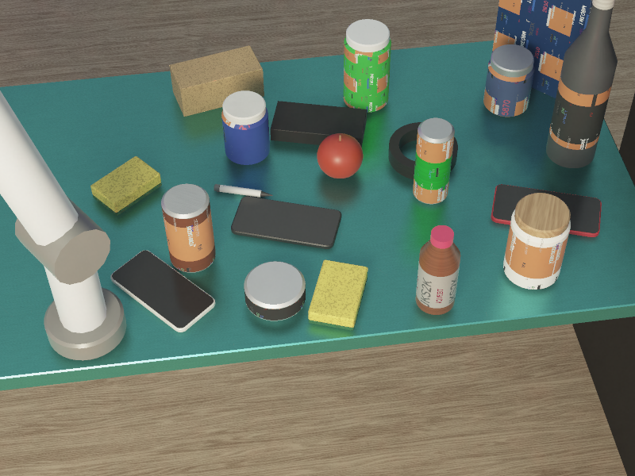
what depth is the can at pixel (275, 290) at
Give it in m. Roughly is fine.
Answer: 1.5
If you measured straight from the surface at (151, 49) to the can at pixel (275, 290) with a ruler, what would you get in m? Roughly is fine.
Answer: 2.0
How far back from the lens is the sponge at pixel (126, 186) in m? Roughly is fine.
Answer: 1.7
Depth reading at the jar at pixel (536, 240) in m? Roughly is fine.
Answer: 1.5
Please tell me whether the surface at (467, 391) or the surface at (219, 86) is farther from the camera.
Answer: surface at (467, 391)
